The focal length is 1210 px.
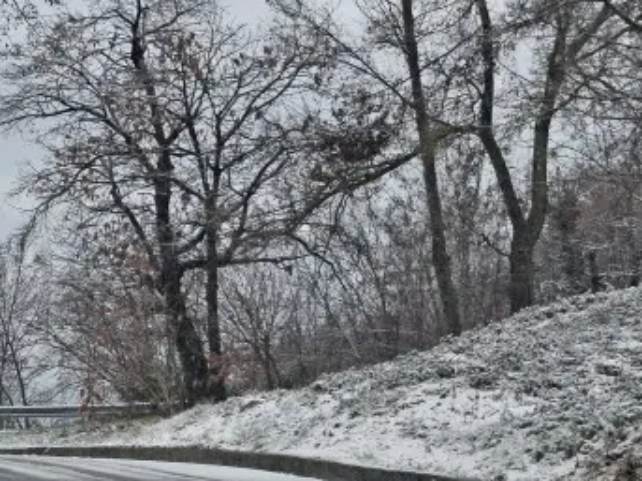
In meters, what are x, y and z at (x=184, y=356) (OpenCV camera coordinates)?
(-3.59, 3.05, 31.60)

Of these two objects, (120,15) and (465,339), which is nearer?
(465,339)

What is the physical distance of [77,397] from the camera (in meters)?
37.1

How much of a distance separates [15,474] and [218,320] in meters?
13.7

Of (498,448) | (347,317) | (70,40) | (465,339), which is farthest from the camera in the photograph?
(347,317)

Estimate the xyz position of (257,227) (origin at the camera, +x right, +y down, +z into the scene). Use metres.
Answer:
(-1.58, -0.32, 29.85)

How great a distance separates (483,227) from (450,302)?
829 centimetres

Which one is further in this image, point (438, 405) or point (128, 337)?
point (128, 337)

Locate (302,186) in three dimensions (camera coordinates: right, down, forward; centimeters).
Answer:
(-46, -131, 2931)

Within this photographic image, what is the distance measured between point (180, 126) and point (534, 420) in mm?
16433

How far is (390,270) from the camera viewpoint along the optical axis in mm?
34931

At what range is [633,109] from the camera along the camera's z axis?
1469cm

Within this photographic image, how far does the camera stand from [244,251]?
30854 mm

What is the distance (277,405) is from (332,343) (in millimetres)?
8893

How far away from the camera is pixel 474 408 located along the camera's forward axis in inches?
755

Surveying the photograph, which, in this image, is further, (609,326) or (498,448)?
(609,326)

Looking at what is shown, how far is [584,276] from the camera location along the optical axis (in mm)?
32361

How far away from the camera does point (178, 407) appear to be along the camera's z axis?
103 feet

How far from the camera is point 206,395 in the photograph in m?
31.2

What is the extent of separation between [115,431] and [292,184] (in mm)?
7820

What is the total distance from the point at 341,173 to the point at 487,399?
9813 mm

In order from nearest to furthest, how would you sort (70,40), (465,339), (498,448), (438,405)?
(498,448), (438,405), (465,339), (70,40)

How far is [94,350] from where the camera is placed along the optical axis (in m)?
33.1
